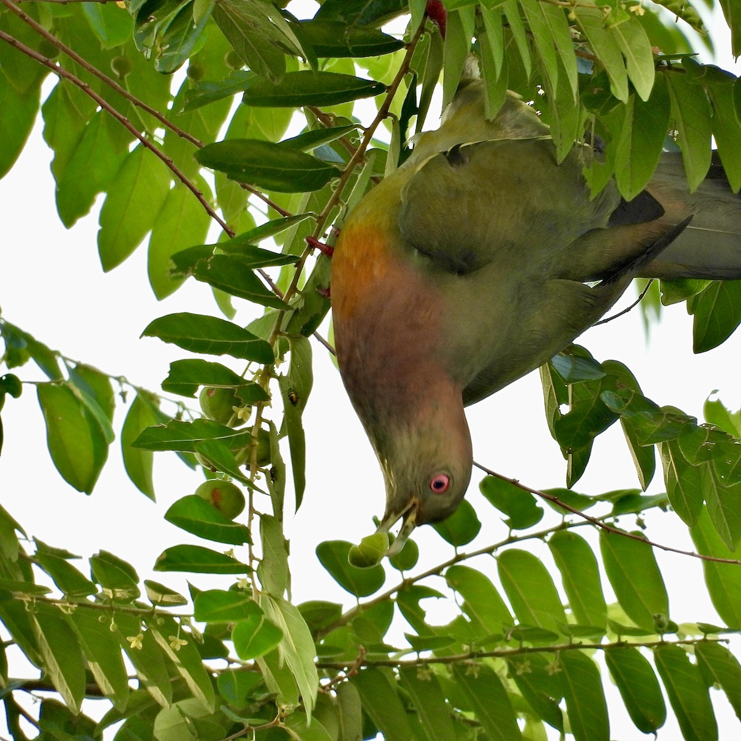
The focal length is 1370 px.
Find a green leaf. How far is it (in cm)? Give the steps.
Position in the image: (296, 407)
Edges: (297, 334), (297, 508)
Apparent size = 508 - 334 = 174 px
True size ≈ 5.7 cm
Distance from the camera = focal length * true size / apparent size = 1370 * 5.7 / 174 = 44.9 cm
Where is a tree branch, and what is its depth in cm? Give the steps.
Position in the image: (500, 653)
Edges: (316, 665), (707, 638)
Apparent size = sqrt((707 - 316)^2 + (665 - 638)^2) = 392 px
True size ≈ 14.2 cm
Distance from the camera = focal length * true size / apparent size = 1370 * 14.2 / 392 = 49.6 cm
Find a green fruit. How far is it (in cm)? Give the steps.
Position in the image: (222, 496)
Edges: (201, 484), (243, 509)
Apparent size = sqrt((243 - 201)^2 + (509 - 484)^2) = 49 px
True size ≈ 1.6 cm
Distance from the camera = focal length * true size / apparent size = 1370 * 1.6 / 49 = 44.7 cm
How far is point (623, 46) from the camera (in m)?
0.392
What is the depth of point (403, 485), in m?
0.455
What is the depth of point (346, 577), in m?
0.525
